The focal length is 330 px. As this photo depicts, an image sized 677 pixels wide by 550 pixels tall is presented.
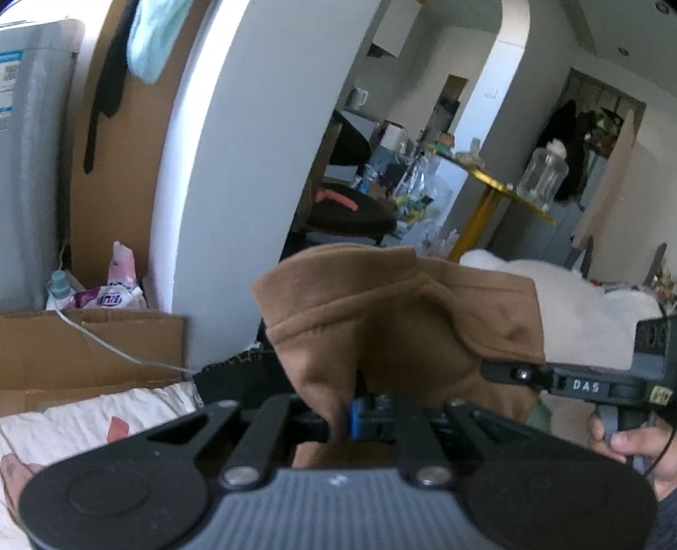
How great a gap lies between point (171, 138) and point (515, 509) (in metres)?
0.80

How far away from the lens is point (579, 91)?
72.73 inches

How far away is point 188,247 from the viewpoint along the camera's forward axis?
59.1 centimetres

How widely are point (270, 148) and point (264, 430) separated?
58.7cm

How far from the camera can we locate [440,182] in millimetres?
2070

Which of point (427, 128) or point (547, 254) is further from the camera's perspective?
point (427, 128)

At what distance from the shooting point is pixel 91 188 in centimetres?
62.7

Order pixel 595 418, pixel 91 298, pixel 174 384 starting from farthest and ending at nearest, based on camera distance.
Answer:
pixel 174 384
pixel 91 298
pixel 595 418

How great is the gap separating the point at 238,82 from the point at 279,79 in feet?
0.25

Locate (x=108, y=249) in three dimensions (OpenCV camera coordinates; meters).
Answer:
(-0.636, -0.084, 0.743)

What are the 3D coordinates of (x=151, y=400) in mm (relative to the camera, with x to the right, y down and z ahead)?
(-422, 272, 604)

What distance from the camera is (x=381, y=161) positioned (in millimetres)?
2907

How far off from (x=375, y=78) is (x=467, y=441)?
3.20m

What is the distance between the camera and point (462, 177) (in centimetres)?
205.0

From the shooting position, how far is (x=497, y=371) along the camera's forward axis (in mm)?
236

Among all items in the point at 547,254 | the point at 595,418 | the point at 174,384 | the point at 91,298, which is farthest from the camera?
the point at 547,254

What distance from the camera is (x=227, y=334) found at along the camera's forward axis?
2.526ft

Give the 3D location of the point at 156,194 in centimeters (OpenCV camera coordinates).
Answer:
(-46.2, -21.6, 72.7)

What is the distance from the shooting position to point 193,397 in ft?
2.18

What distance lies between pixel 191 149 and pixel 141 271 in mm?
491

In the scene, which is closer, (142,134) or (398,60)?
(142,134)

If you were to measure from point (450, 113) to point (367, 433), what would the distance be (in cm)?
320.2

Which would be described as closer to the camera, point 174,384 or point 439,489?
point 439,489
